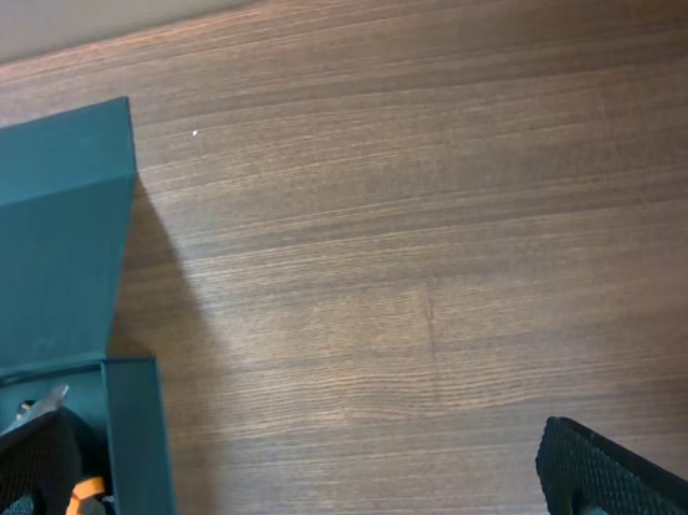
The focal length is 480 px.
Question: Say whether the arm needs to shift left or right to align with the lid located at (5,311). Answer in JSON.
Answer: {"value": "left"}

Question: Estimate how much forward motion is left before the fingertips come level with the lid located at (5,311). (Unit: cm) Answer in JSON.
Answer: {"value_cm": 24.5}

